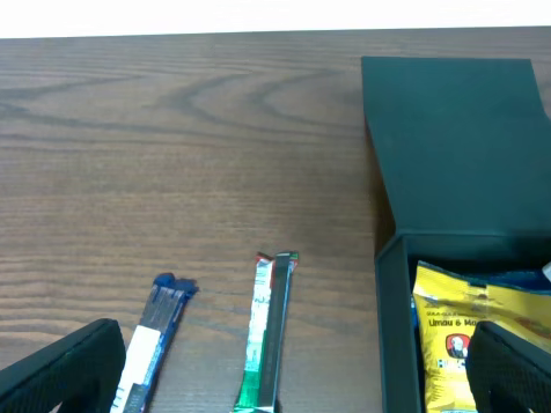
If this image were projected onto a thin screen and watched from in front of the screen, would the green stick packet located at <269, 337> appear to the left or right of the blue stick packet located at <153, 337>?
Right.
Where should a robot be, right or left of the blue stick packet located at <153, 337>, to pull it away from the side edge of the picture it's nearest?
Right.
